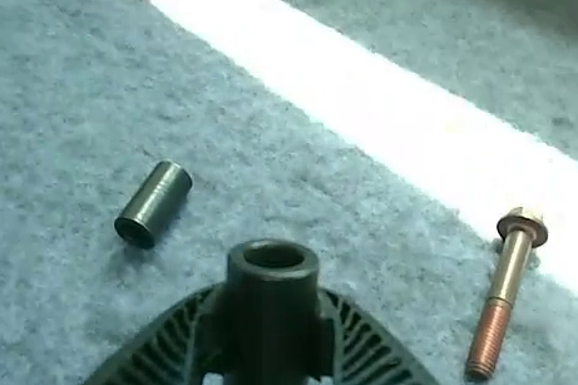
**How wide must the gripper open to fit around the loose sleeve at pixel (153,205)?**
1.7 centimeters.

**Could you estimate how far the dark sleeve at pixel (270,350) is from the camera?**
11.3 centimeters.

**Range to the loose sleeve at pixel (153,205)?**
22.3 centimeters.

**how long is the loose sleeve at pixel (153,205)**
3.7 centimeters.

